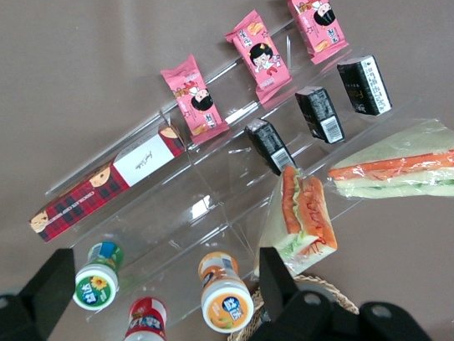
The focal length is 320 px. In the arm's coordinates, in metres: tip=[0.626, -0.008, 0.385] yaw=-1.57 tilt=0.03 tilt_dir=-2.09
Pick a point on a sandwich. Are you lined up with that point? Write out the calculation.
Sandwich: pixel (412, 162)
Going straight down, the gripper lands at: (178, 149)
Error right in the picture ≈ 0.249 m
Error up in the picture ≈ -0.002 m
Picture right, in the arm's axes = (cos(yaw), sin(yaw)) = (cos(-1.57), sin(-1.57)) = (0.001, -1.000)
Picture up, in the arm's axes = (-sin(yaw), cos(yaw)) = (1.000, 0.001)
Move = error right × picture right + error up × picture up = 0.249 × (0.001, -1.000) + (-0.002) × (1.000, 0.001) = (-0.002, -0.249) m
Goal = tip + move = (0.626, -0.008) + (-0.002, -0.249) = (0.624, -0.257) m
Distance to move = √((-0.002)² + (-0.249)²) = 0.249 m
Lined up (within 0.02 m)? 0.249 ≥ 0.02, so no
